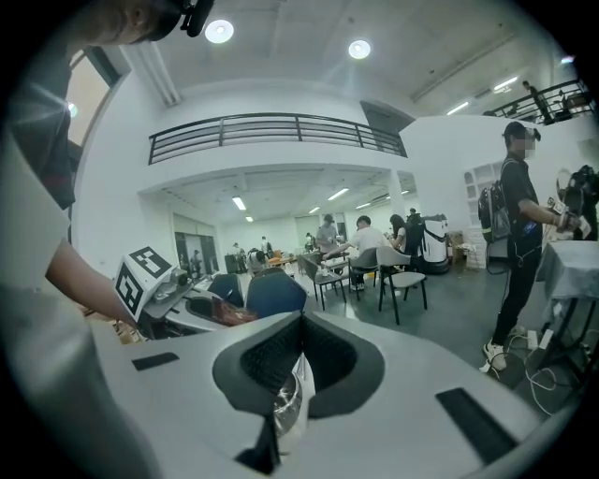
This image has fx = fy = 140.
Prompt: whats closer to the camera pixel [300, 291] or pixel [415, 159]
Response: Pixel [300, 291]

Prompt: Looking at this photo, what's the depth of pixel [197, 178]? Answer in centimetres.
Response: Approx. 211 cm

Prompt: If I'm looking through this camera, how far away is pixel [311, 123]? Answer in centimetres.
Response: Approx. 262 cm

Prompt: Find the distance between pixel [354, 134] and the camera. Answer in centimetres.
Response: Approx. 294 cm

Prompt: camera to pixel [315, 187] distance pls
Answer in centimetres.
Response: Approx. 418 cm

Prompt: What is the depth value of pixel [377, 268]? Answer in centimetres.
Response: Approx. 200 cm

